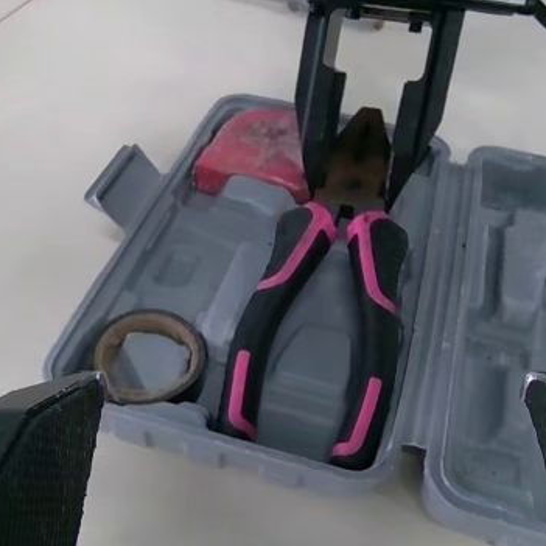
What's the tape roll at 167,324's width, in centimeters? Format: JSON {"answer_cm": 4.0}
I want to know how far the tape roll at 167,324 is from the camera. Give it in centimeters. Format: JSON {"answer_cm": 22.8}
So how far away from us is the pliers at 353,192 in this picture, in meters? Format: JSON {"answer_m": 0.246}
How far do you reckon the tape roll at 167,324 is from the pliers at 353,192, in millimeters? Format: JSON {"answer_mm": 92}
